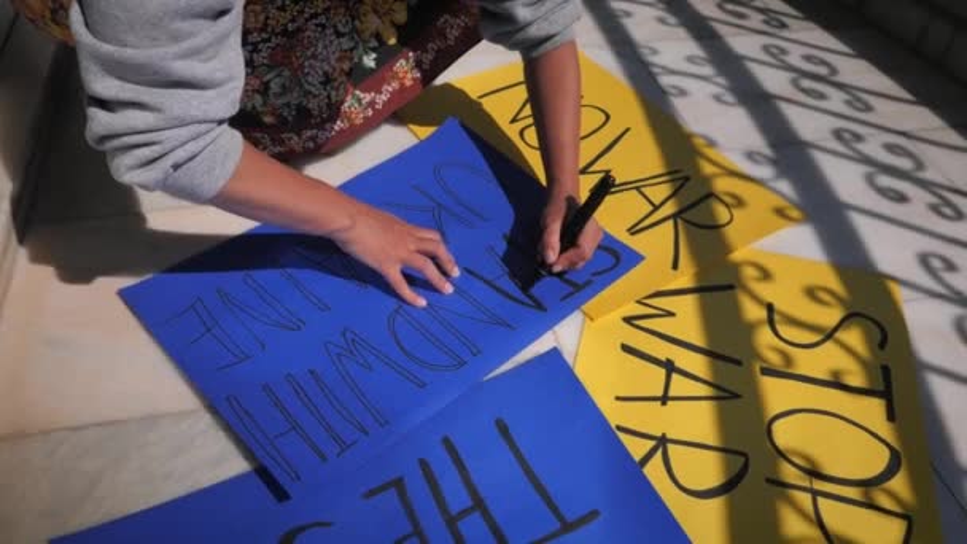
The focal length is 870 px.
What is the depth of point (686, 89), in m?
1.414
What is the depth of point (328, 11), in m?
1.138
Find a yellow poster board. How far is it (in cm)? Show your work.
Position in the image: (644, 166)
Endpoints: (434, 86), (756, 239)
Size in the image = √((756 − 434)² + (239 − 86)²) = 357 px
Real size ≈ 49.8 cm
Distance = focal length × real size ÷ size in the image = 870 × 49.8 ÷ 357 = 121.4 cm
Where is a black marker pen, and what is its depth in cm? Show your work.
Position in the image: (582, 215)
Endpoints: (543, 271), (611, 175)
Size in the image = √((611 − 543)² + (271 − 175)²) = 118 px
Real size ≈ 13.2 cm
Distance = focal length × real size ÷ size in the image = 870 × 13.2 ÷ 118 = 97.3 cm
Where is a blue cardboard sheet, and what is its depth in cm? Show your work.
Position in the image: (350, 326)
Endpoints: (198, 384), (608, 236)
Size in the image = √((608 − 198)² + (384 − 236)²) = 436 px
Real size ≈ 49.0 cm
Distance = focal length × real size ÷ size in the image = 870 × 49.0 ÷ 436 = 97.8 cm
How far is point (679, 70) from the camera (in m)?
1.464
